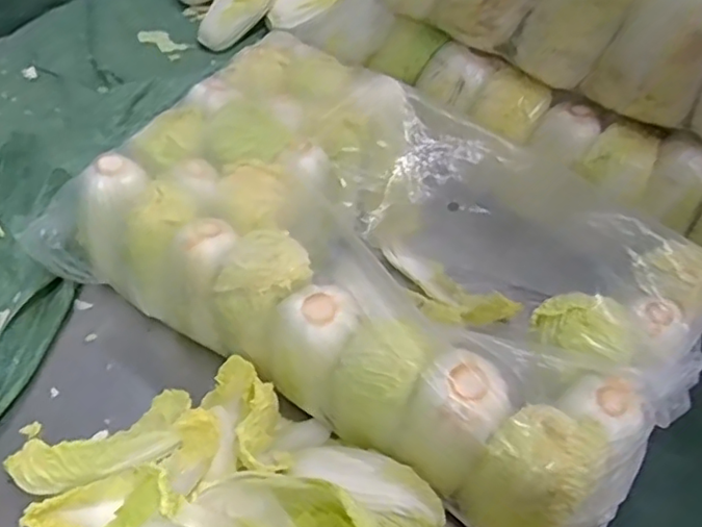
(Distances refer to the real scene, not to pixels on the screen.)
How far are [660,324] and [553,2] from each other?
36.0 cm

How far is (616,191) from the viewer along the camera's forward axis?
0.778 meters

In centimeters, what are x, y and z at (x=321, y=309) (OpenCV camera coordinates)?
(-2.6, 4.2, 58.7)

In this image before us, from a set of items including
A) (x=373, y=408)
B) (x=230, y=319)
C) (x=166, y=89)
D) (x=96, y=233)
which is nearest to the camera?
(x=373, y=408)

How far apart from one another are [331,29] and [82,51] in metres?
0.397

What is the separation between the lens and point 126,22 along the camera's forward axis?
112.4 centimetres

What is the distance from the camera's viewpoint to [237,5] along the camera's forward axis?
105.9 cm

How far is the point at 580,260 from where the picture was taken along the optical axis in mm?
658

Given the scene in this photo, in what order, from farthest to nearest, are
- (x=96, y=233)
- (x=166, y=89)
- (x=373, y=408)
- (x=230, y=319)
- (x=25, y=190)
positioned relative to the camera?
(x=166, y=89) → (x=25, y=190) → (x=96, y=233) → (x=230, y=319) → (x=373, y=408)

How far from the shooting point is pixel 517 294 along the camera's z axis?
30.17 inches

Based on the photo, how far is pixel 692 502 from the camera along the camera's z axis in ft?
4.929

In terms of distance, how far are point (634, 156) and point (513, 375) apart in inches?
14.91

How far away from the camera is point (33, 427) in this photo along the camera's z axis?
0.656m

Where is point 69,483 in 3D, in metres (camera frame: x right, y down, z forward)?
(-0.258, 0.202, 0.582)

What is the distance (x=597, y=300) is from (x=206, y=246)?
37.0 cm

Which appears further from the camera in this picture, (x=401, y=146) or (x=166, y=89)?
(x=166, y=89)

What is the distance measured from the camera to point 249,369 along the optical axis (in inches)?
25.30

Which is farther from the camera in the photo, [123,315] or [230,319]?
[123,315]

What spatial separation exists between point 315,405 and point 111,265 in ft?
0.918

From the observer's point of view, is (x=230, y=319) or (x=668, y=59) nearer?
(x=230, y=319)

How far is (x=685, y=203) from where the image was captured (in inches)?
30.29

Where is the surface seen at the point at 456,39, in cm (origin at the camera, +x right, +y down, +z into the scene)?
(12.8, -27.3, 83.7)

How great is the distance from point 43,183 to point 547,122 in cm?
60.4
